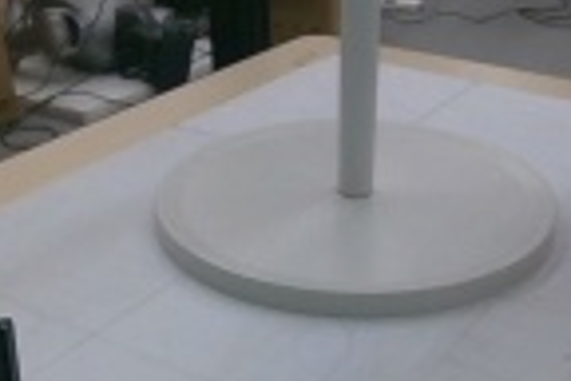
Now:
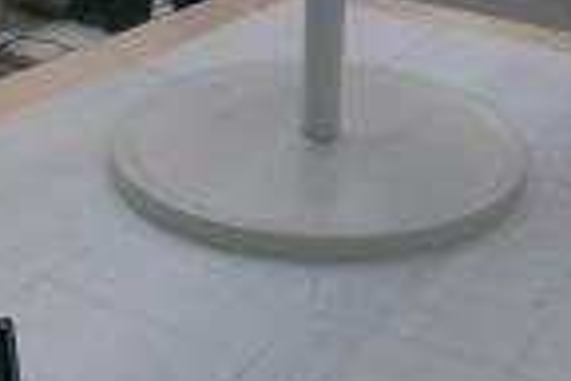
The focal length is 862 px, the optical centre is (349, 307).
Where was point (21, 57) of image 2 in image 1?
[65, 111]
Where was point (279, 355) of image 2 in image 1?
out of view
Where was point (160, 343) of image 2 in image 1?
out of view
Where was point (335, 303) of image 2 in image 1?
[370, 357]
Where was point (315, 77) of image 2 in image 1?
[349, 139]
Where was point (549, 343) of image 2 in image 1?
out of view
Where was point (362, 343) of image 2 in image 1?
out of view
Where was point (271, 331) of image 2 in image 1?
out of view
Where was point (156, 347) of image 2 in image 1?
out of view
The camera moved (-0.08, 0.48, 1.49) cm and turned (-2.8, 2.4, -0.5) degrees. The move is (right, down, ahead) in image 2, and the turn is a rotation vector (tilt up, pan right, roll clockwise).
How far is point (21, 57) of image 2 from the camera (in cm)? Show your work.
Match in image 1: (65, 111)
Lens distortion: small
Corrected for the turn = (65, 111) rotated by (2.8, -2.4, 0.5) degrees = (22, 60)
Shift in y = 60 − 57 = 3 px, too small to triangulate
Depth ≈ 226.1 cm
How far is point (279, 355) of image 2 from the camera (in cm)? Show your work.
Match in image 1: out of view, so can't triangulate
Depth ≈ 31.4 cm
